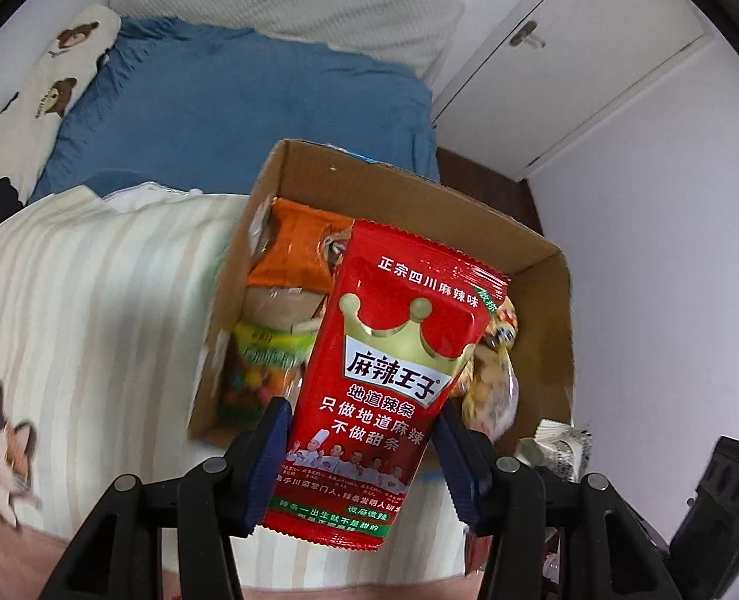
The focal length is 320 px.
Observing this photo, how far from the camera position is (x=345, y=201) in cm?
30.1

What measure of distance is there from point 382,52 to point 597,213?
143.9cm

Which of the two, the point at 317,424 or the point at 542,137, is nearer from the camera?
the point at 317,424

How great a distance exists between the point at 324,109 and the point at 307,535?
97.1 cm

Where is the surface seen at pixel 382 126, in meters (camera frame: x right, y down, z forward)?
(0.044, -0.526, 0.866)

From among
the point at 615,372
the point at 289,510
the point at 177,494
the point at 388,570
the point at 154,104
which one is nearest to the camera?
the point at 177,494

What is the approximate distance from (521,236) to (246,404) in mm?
321

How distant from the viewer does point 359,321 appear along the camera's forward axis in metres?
0.10

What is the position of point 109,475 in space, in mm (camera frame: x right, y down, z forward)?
(-241, 159, 187)

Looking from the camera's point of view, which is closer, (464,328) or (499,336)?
(464,328)

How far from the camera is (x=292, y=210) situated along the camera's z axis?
29.6cm

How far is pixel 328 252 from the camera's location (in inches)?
11.35

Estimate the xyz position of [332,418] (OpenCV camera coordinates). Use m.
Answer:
(-0.012, 0.040, 0.102)

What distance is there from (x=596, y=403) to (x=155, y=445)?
192.6 centimetres

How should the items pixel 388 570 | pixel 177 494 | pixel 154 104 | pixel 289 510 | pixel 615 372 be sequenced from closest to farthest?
1. pixel 177 494
2. pixel 289 510
3. pixel 388 570
4. pixel 154 104
5. pixel 615 372

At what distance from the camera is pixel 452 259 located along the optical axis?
105mm

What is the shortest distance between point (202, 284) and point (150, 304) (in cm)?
5.4

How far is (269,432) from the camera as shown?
3.44 inches

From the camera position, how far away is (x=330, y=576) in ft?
0.77

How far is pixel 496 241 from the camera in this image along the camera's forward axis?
1.072 ft

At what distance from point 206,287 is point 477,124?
182.6cm

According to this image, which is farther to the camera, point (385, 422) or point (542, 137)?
point (542, 137)

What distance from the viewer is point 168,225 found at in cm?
27.4
